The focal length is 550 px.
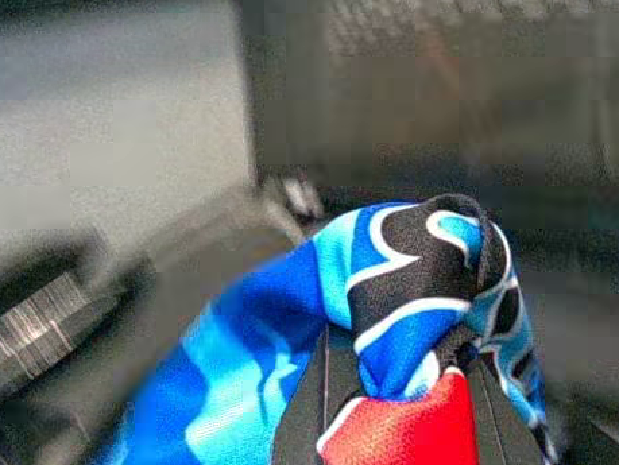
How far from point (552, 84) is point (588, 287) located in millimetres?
116

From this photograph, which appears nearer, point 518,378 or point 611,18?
point 518,378

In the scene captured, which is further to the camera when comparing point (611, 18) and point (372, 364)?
point (611, 18)

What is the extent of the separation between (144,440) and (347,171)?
31.7 cm

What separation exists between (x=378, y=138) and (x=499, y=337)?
30.2cm

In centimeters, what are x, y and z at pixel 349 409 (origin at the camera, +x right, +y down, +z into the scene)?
(0.5, 2.3, 7.2)

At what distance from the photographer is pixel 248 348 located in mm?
112

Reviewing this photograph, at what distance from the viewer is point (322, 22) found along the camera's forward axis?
14.88 inches

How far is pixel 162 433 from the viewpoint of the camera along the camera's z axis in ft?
0.365

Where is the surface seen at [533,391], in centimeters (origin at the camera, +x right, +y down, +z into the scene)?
(4.7, 3.3, 11.2)

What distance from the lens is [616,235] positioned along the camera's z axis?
11.59 inches

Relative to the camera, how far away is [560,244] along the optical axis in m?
0.315

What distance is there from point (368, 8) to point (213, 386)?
0.305 metres

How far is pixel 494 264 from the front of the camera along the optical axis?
88mm

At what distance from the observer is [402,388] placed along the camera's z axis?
0.241ft

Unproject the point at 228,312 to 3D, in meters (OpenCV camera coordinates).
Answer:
(-0.017, 0.017, 0.118)

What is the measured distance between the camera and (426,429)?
0.067 meters

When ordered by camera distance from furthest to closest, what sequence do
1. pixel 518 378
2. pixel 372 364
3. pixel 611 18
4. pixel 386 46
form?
1. pixel 386 46
2. pixel 611 18
3. pixel 518 378
4. pixel 372 364

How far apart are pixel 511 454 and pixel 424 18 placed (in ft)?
1.020

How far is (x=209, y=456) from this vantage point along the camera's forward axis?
10.4 centimetres

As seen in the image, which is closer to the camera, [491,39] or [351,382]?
[351,382]

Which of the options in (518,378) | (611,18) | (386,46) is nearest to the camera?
(518,378)
